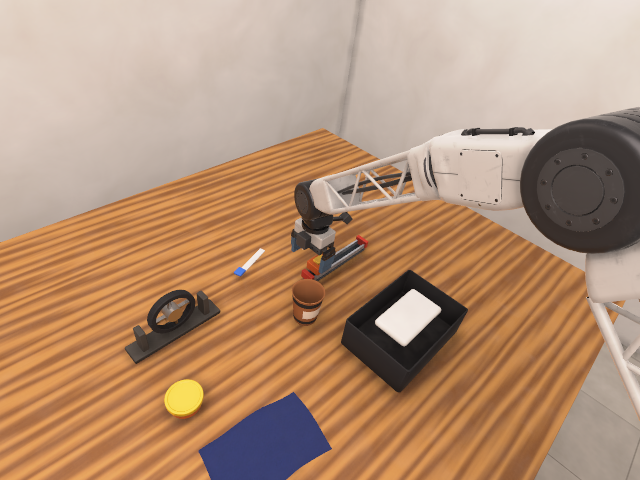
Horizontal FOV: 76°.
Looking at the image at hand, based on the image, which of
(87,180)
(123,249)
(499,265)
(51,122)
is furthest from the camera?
(87,180)

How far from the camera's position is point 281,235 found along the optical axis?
1.268 metres

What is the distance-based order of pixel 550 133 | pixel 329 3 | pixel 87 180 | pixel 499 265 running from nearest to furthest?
pixel 550 133 < pixel 499 265 < pixel 87 180 < pixel 329 3

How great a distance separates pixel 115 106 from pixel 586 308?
1.806 m

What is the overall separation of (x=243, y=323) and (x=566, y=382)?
2.592ft

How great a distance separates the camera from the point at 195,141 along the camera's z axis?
2013 mm

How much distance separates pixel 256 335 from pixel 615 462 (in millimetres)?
1590

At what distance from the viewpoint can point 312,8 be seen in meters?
2.099

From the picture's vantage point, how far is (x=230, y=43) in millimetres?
1867

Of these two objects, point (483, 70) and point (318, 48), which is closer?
point (483, 70)

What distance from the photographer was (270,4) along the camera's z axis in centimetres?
190.9

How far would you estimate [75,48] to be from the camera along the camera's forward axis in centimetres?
143.8

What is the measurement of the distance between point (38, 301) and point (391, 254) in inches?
37.05

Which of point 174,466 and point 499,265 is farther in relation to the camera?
point 499,265

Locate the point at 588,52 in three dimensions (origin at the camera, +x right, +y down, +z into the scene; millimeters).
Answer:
(1103, -770, 1688)

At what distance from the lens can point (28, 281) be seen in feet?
3.360

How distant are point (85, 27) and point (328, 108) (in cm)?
147.8

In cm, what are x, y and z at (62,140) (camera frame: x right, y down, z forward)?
(-98.3, -38.0, 156.8)

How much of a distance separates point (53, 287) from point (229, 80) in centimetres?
131.5

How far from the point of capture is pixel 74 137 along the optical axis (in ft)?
5.228

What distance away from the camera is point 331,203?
33.58 inches

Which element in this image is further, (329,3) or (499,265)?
(329,3)

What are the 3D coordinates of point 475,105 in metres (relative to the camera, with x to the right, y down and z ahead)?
(0.796, -0.689, 2.103)
